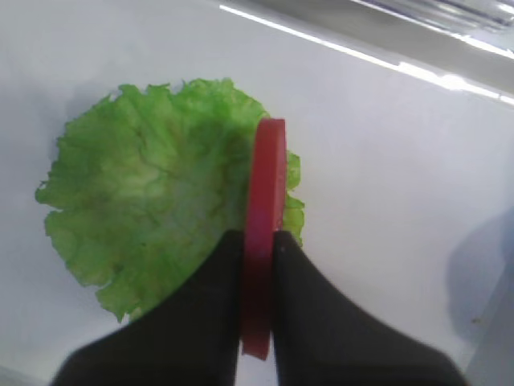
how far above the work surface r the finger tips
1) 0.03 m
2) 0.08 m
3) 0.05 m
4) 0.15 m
2) 0.08 m
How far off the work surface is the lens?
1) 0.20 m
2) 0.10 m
1) 0.20 m
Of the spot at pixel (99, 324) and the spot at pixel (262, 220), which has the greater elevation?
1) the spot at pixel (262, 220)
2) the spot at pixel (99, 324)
1) the spot at pixel (262, 220)
